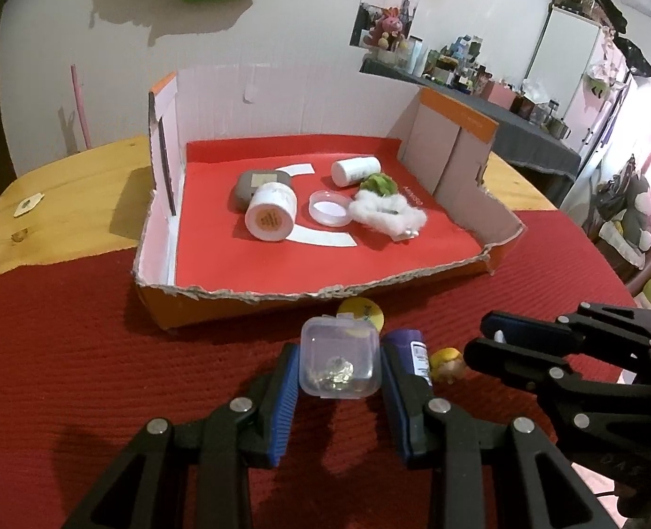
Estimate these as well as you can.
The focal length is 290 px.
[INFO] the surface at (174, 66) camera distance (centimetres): 87.3
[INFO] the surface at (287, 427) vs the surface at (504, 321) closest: surface at (287, 427)
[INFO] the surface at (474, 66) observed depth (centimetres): 104.1
